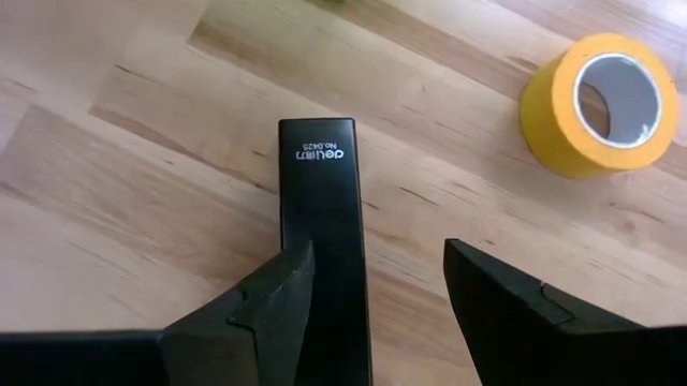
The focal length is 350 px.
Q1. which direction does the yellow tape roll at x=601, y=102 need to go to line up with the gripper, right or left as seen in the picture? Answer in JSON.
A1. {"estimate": "left"}

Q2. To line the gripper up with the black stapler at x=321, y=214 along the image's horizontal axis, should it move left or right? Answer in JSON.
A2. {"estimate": "left"}

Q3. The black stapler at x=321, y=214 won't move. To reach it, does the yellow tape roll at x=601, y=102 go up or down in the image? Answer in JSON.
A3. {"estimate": "down"}

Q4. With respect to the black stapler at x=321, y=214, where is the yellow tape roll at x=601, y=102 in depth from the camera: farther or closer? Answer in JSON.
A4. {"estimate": "farther"}

